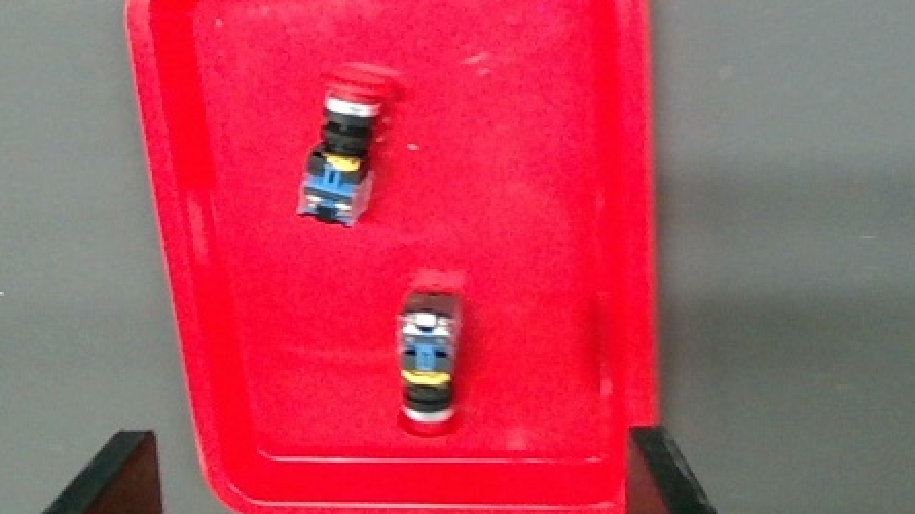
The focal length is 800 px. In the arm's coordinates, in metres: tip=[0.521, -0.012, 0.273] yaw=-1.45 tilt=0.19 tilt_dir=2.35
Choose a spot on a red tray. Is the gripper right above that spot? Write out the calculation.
Red tray: at (510, 155)
Spot straight below the gripper: (504, 189)
Error right in the image ≈ 0.003 m
Error up in the image ≈ 0.019 m
Image right, in the arm's axes = (cos(yaw), sin(yaw)) = (cos(-1.45), sin(-1.45)) = (0.121, -0.993)
Image up, in the arm's axes = (-sin(yaw), cos(yaw)) = (0.993, 0.121)
Move = error right * image right + error up * image up = 0.003 * (0.121, -0.993) + 0.019 * (0.993, 0.121) = (0.019, -0.001) m
New position = tip + move = (0.521, -0.012) + (0.019, -0.001) = (0.540, -0.013) m
Distance to move = sqrt(0.019^2 + (-0.001)^2) = 0.019 m
Lined up (within 0.02 m)? 0.019 < 0.02, so yes
